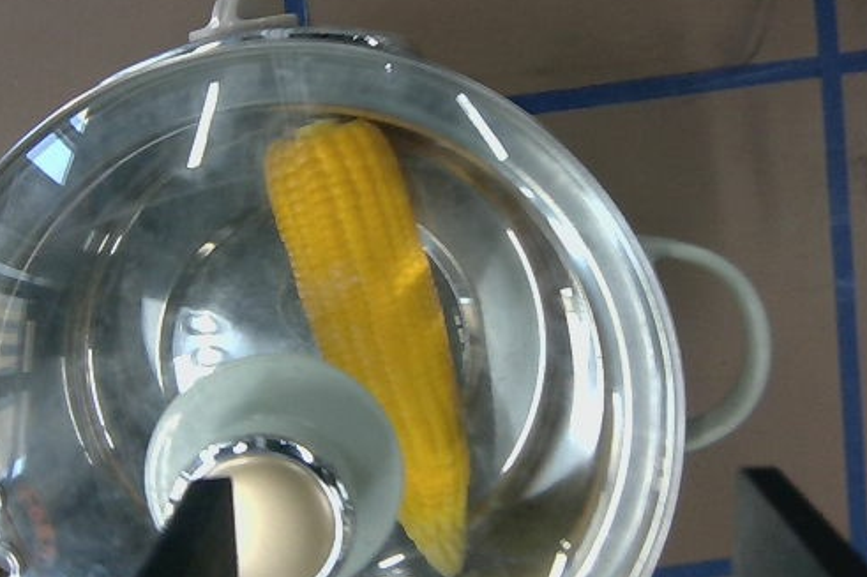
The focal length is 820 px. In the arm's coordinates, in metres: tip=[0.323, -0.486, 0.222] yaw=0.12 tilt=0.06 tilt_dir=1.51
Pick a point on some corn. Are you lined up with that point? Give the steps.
Corn: at (336, 186)
Where the gripper would land: (447, 333)
Error right in the picture ≈ -0.038 m
Error up in the picture ≈ 0.055 m
Picture right, in the arm's axes = (cos(yaw), sin(yaw)) = (cos(0.12), sin(0.12)) = (0.993, 0.120)
Picture up, in the arm's axes = (-sin(yaw), cos(yaw)) = (-0.120, 0.993)
Move = error right × picture right + error up × picture up = -0.038 × (0.993, 0.120) + 0.055 × (-0.120, 0.993) = (-0.044, 0.050) m
Target = tip + move = (0.323, -0.486) + (-0.044, 0.050) = (0.279, -0.436) m
Distance to move = √((-0.044)² + 0.050²) = 0.067 m
Lined up (within 0.02 m)? 0.067 ≥ 0.02, so no
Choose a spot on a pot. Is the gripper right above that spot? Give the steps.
Pot: at (168, 299)
Where the gripper would land: (447, 333)
Error right in the picture ≈ -0.107 m
Error up in the picture ≈ 0.012 m
Picture right, in the arm's axes = (cos(yaw), sin(yaw)) = (cos(0.12), sin(0.12)) = (0.993, 0.120)
Picture up, in the arm's axes = (-sin(yaw), cos(yaw)) = (-0.120, 0.993)
Move = error right × picture right + error up × picture up = -0.107 × (0.993, 0.120) + 0.012 × (-0.120, 0.993) = (-0.108, -0.001) m
Target = tip + move = (0.323, -0.486) + (-0.108, -0.001) = (0.215, -0.487) m
Distance to move = √((-0.108)² + (-0.001)²) = 0.108 m
Lined up (within 0.02 m)? 0.108 ≥ 0.02, so no
